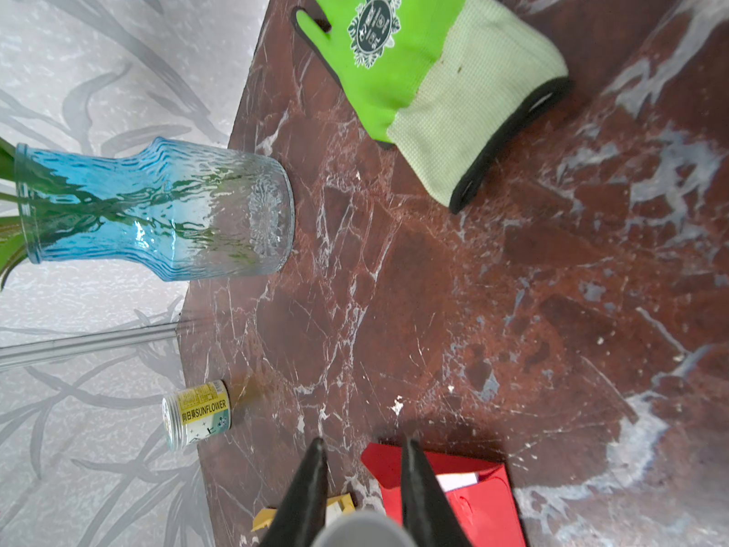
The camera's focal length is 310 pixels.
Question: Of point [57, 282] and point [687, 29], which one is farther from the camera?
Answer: Point [57, 282].

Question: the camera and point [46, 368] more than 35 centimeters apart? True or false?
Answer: True.

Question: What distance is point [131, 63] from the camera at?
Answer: About 36.1 centimeters.

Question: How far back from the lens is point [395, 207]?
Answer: About 21.6 centimeters.

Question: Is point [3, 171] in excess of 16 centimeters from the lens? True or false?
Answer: True.

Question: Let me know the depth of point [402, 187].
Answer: About 21.1 centimeters.

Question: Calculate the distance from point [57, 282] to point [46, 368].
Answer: About 26.2 centimeters.

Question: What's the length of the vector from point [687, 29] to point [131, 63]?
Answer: About 48.6 centimeters.

